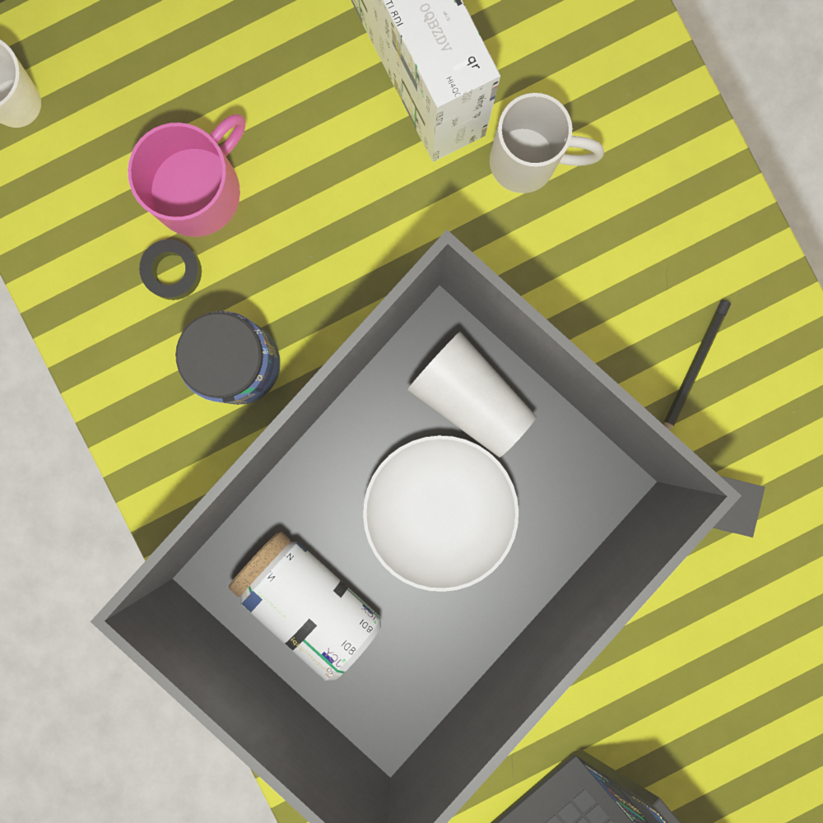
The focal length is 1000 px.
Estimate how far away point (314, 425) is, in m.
0.98
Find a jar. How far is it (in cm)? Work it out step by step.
Pixel: (227, 358)
Edges: (207, 399), (247, 319)
Size in pixels = √((247 − 207)² + (399 − 319)²) = 89 px
Real size ≈ 7.8 cm
Depth = focal length × real size / size in pixels = 1000 × 7.8 / 89 = 87.6 cm
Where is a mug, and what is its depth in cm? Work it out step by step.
Pixel: (187, 176)
Edges: (127, 168), (237, 177)
Size in pixels = √((237 − 127)² + (177 − 168)²) = 110 px
Real size ≈ 9.9 cm
Depth = focal length × real size / size in pixels = 1000 × 9.9 / 110 = 90.0 cm
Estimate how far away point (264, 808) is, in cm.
164.1
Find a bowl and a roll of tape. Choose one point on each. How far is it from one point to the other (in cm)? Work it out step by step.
Bowl: at (440, 513), depth ≈ 97.0 cm
Roll of tape: at (152, 264), depth ≈ 96.3 cm
Offset in the image plane ≈ 36.6 cm
Depth offset = 97.0 − 96.3 = 0.7 cm
Straight-line distance = √(offset in the image plane² + depth offset²) = √(36.6² + 0.7²) = 36.6 cm
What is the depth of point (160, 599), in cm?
89.5
